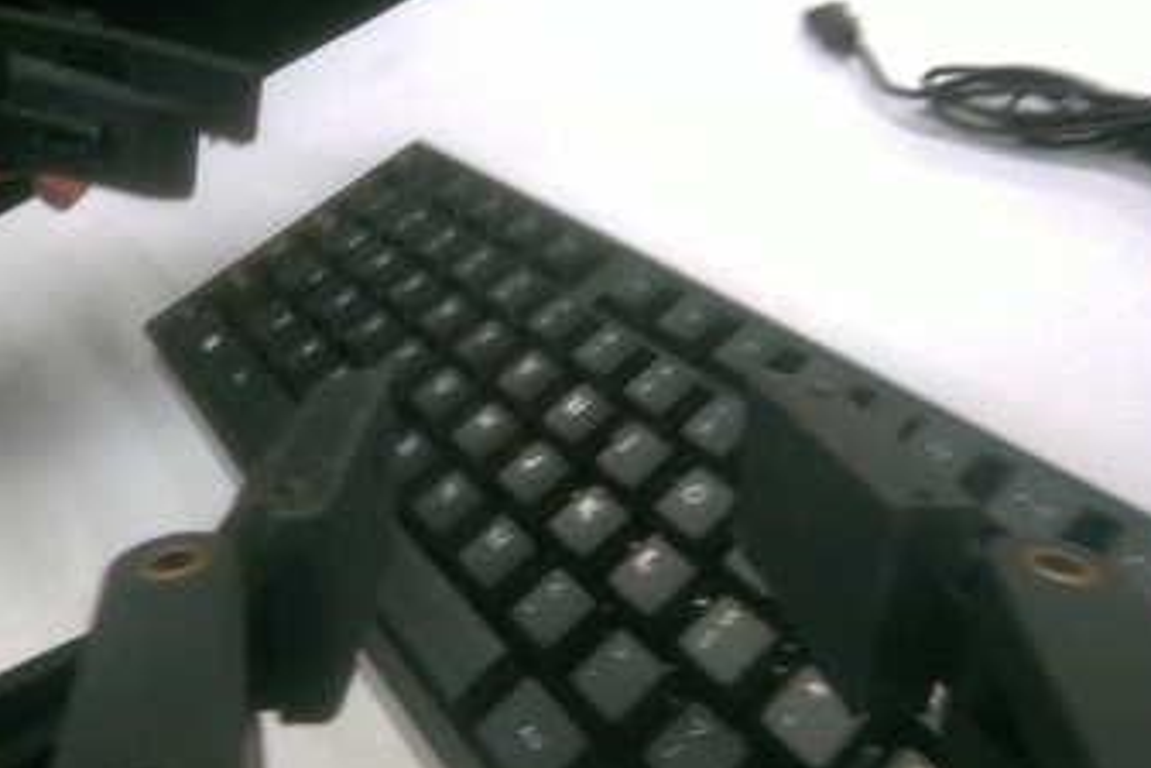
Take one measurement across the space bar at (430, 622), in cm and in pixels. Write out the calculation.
Physical size ~ 1.6 cm
Edges: (402, 649), (460, 596)
Size in pixels = sqrt((460 - 402)**2 + (649 - 596)**2) = 79 px
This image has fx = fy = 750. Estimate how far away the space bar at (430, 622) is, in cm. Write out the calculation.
Distance from the camera = focal length * physical size / size in pixels = 750 * 1.6 / 79 = 15.2 cm
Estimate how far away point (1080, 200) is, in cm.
22.1
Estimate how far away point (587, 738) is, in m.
0.136
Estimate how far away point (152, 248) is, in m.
0.326
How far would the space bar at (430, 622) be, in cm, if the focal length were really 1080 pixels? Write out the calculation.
Distance from the camera = focal length * physical size / size in pixels = 1080 * 1.6 / 79 = 21.9 cm
